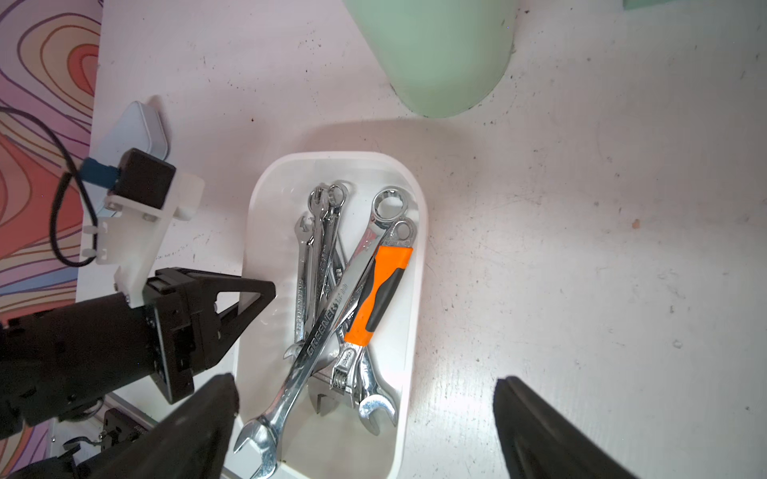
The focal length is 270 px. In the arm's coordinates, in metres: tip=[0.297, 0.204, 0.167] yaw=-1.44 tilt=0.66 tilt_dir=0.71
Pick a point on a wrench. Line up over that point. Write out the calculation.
Wrench: pixel (262, 430)
Where the gripper would land: (443, 314)
Offset right in the picture ≈ -0.148 m
Offset up in the picture ≈ -0.097 m
Picture right, in the arm's axes = (cos(yaw), sin(yaw)) = (cos(-1.44), sin(-1.44)) = (0.130, -0.991)
Picture up, in the arm's axes = (-sin(yaw), cos(yaw)) = (0.991, 0.130)
Move = offset right × picture right + offset up × picture up = -0.148 × (0.130, -0.991) + (-0.097) × (0.991, 0.130) = (-0.115, 0.134) m
Target = tip + move = (0.297, 0.204) + (-0.115, 0.134) = (0.182, 0.338) m
Length of the move = √((-0.115)² + 0.134²) = 0.177 m
Lined up before the move (within 0.02 m)? 0.177 ≥ 0.02, so no
